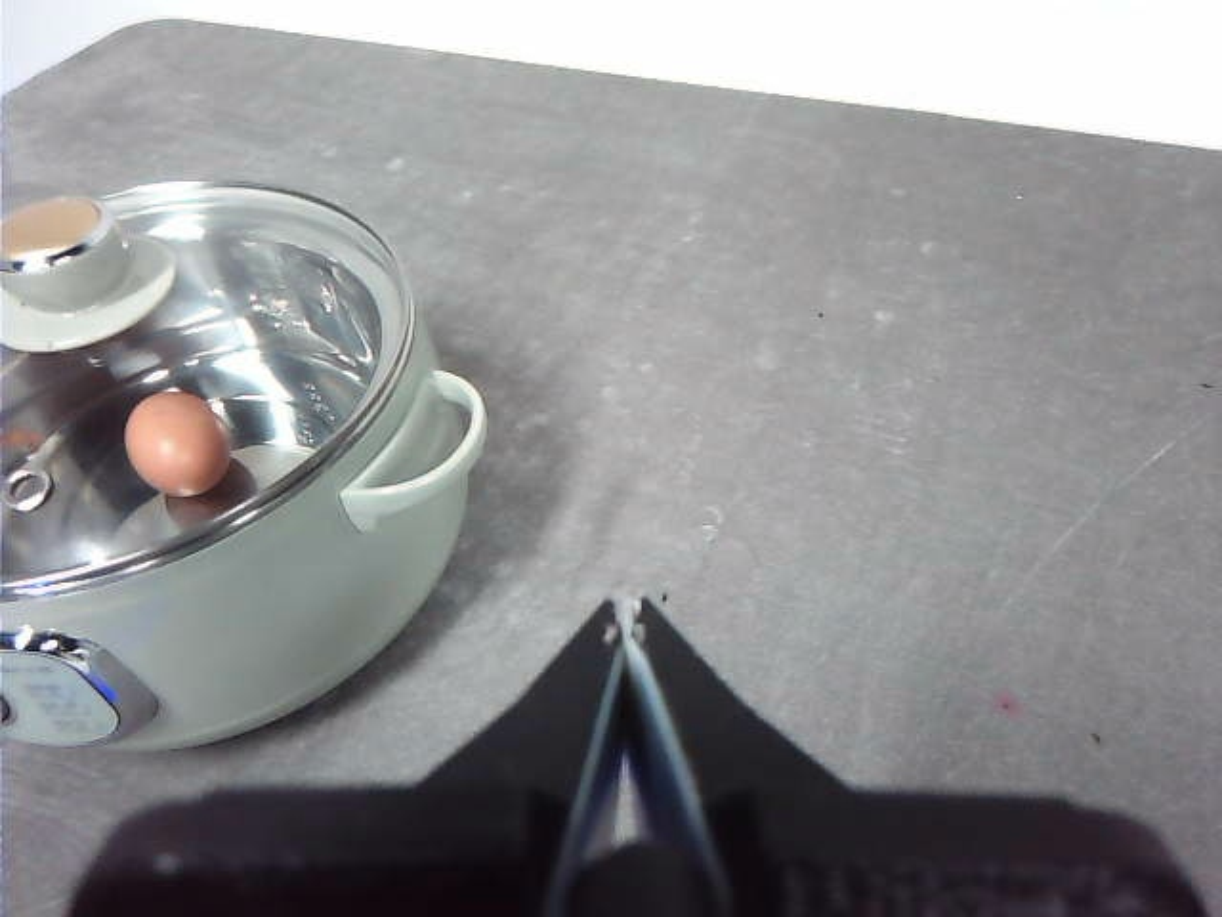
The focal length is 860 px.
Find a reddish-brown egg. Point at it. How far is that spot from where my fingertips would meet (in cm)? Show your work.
Where the fingertips would meet: at (625, 621), depth: about 13.4 cm
Reddish-brown egg: at (178, 440), depth: about 38.4 cm
Ahead = object depth - fingertip depth = 38.4 - 13.4 = 25.0 cm
Right of the fingertips: about -19.9 cm
Down from the fingertips: about -3.3 cm
Total distance = sqrt(ahead^2 + right^2 + down^2) = sqrt(25.0^2 + (-19.9)^2 + (-3.3)^2) = 32.1 cm
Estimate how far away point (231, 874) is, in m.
0.05
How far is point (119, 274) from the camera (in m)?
0.32
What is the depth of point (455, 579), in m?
0.44
